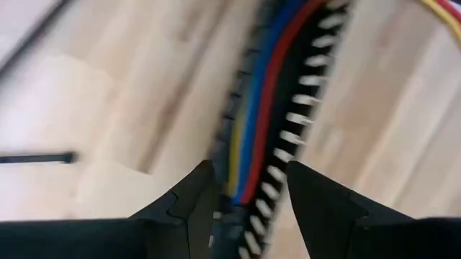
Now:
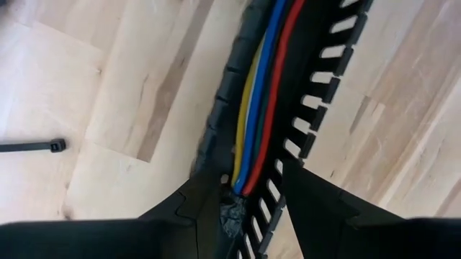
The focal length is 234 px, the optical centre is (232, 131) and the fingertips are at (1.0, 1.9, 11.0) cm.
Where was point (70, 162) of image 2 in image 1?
[79, 173]
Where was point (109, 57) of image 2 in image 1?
[122, 85]
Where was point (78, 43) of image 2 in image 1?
[96, 73]
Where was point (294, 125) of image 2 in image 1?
[275, 154]
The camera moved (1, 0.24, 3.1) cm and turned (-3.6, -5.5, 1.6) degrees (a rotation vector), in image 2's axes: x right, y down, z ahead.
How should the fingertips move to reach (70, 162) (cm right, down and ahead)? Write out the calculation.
In image 1: (79, 173)
Lens distortion: small
Corrected for the turn = (79, 173) rotated by (3.6, 5.5, -1.6) degrees = (111, 160)
Shift in x = 111 − 70 = 41 px
Pixels from centre = 111 − 232 = -121 px
Depth = (focal length × move right − pixels from centre × move ahead) ÷ shift = (234 × 1 − (-121) × 3.1) ÷ 41 = (234 − (-375.1)) ÷ 41 = 609.1 ÷ 41 = 14.9 cm
Right of the camera = (x − centre x) × depth ÷ focal length = (70 − 232) × 14.9 ÷ 234 = -10.3 cm
Down from the camera = (y − centre y) × depth ÷ focal length = (162 − 131) × 14.9 ÷ 234 = 2.0 cm
From the fingertips = (right, down, depth) − fingertips = (-10.3, 2.0, 14.9) − (1.0, 1.9, 11.0) = (-11.3, 0.1, 3.9) cm
Would closing now pinch that exact spot? no
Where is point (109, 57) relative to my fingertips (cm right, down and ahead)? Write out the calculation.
In image 1: (122, 85)
Lens distortion: small
Corrected for the turn = (122, 85) rotated by (3.6, 5.5, -1.6) degrees = (146, 74)
Shift in x = 146 − 109 = 37 px
Pixels from centre = 146 − 232 = -86 px
Depth = (focal length × move right − pixels from centre × move ahead) ÷ shift = (234 × 1 − (-86) × 3.1) ÷ 37 = (234 − (-266.6)) ÷ 37 = 500.6 ÷ 37 = 13.5 cm
Right of the camera = (x − centre x) × depth ÷ focal length = (109 − 232) × 13.5 ÷ 234 = -7.1 cm
Down from the camera = (y − centre y) × depth ÷ focal length = (57 − 131) × 13.5 ÷ 234 = -4.3 cm
From the fingertips = (right, down, depth) − fingertips = (-7.1, -4.3, 13.5) − (1.0, 1.9, 11.0) = (-8.1, -6.2, 2.5) cm
Would closing now pinch that exact spot? no
